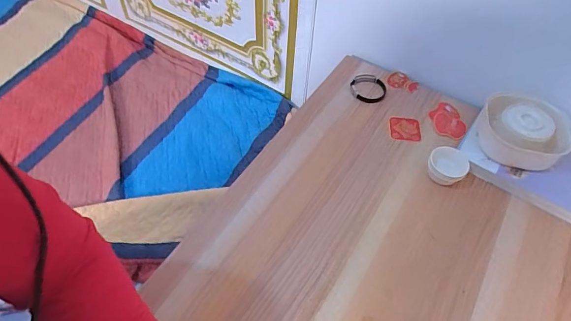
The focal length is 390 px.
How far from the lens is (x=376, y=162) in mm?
666

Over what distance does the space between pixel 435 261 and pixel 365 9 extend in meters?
0.664

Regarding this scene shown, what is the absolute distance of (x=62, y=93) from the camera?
3.827 ft

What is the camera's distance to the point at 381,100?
0.756 meters

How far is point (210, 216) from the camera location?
1.941 feet

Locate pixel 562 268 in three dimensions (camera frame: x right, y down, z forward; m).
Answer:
(0.399, 0.155, 0.558)

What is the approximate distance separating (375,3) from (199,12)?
1.563 feet

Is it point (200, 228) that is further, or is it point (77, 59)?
point (77, 59)

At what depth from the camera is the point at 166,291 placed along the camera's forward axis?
0.511 m

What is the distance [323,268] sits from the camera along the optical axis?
21.36 inches

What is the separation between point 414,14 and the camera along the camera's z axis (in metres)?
0.910

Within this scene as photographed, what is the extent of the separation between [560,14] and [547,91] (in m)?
0.166

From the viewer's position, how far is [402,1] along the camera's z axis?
901mm

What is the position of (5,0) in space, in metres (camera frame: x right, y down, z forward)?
(-1.152, -0.656, 1.589)

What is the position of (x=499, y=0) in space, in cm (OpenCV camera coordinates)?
(41.2, -30.7, 74.3)

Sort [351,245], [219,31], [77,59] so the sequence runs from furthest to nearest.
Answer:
[77,59], [219,31], [351,245]

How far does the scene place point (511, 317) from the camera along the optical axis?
1.679ft

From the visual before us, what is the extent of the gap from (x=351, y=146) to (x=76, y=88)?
924mm

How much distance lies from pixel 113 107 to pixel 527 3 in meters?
1.043

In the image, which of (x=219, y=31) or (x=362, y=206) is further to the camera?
(x=219, y=31)

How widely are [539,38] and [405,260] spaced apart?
520 millimetres

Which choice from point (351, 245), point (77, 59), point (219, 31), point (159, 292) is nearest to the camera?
point (159, 292)

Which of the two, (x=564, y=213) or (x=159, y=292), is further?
(x=564, y=213)
